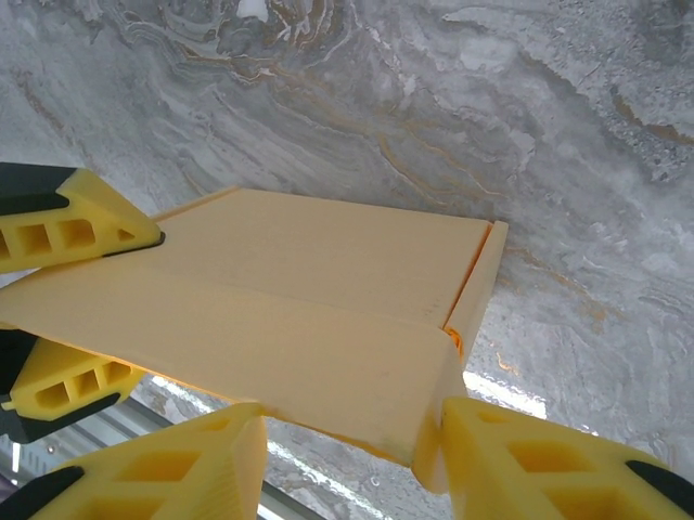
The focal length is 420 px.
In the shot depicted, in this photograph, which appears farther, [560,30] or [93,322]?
[560,30]

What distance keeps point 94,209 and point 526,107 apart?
18.2 centimetres

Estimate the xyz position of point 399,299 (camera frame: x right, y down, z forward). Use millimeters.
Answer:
(16, 12, 129)

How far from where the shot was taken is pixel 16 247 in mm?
138

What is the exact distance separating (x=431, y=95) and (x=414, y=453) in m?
0.172

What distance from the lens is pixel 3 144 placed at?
34.8 centimetres

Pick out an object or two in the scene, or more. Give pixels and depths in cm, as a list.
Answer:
- box (293, 293): 13.3 cm

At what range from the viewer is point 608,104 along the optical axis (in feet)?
0.579

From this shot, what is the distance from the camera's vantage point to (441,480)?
3.81 inches

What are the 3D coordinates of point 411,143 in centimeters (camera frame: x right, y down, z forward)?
(3.2, -5.9, 21.3)

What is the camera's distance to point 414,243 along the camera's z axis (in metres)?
0.171

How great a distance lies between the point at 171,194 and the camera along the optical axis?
283 millimetres

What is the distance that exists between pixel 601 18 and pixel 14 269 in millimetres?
240

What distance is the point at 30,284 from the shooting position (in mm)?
144

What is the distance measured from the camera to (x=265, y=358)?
0.354 ft

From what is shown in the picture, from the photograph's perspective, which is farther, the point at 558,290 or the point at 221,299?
the point at 558,290

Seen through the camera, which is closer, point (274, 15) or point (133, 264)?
point (133, 264)
